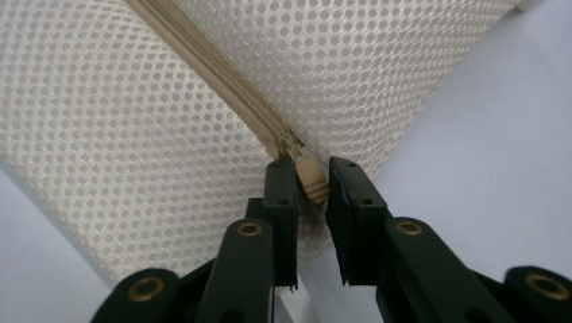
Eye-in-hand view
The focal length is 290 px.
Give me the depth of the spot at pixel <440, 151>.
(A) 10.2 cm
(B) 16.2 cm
(B) 16.2 cm
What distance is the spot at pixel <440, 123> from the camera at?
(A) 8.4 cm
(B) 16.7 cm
(B) 16.7 cm
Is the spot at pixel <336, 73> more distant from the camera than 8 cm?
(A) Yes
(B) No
(A) Yes
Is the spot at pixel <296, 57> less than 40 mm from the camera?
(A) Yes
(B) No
(B) No
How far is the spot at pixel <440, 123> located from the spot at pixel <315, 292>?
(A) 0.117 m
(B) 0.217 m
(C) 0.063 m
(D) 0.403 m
(A) 0.117 m
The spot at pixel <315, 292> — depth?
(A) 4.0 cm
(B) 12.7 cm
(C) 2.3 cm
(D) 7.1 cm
(B) 12.7 cm
